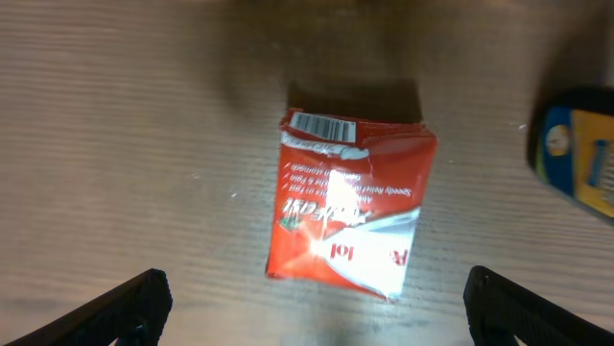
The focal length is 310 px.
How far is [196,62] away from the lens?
16.0cm

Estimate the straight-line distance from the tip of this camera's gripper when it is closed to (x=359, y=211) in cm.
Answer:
5.3

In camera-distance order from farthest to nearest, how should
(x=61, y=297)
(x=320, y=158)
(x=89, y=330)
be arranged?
(x=61, y=297), (x=320, y=158), (x=89, y=330)

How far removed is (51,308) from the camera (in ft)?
0.730

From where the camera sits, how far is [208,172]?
0.586 feet

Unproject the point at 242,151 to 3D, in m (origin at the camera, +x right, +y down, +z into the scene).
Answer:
(-0.037, -0.012, 0.173)

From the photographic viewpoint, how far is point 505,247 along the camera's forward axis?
0.582 ft

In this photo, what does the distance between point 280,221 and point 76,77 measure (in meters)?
0.137

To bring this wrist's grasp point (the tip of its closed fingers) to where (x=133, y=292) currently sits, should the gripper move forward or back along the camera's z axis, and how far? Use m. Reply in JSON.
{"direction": "back", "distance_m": 0.017}

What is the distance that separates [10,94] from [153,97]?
0.085m

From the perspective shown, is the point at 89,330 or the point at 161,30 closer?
the point at 89,330

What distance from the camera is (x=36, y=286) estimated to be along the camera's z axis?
0.217 m

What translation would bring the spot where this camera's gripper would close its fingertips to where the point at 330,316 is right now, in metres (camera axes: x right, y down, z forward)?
(0.014, 0.060, 0.108)

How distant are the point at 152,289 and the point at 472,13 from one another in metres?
0.169

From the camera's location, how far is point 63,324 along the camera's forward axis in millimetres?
62

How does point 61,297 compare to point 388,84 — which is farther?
point 61,297

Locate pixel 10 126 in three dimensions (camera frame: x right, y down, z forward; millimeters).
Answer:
(-175, -27, 180)

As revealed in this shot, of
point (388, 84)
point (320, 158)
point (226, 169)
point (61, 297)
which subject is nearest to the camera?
point (320, 158)

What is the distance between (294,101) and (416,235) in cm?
10.3

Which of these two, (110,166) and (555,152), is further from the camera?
(110,166)

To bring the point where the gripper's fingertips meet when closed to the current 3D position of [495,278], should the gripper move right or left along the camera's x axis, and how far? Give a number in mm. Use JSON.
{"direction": "right", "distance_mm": 50}

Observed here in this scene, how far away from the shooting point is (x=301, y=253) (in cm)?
15.1

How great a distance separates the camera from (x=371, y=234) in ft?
0.470

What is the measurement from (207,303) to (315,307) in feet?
0.237

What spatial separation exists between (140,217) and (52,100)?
0.266ft

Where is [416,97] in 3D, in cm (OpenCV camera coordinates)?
(5.4, -3.8, 15.6)

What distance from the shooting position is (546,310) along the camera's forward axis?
0.065 m
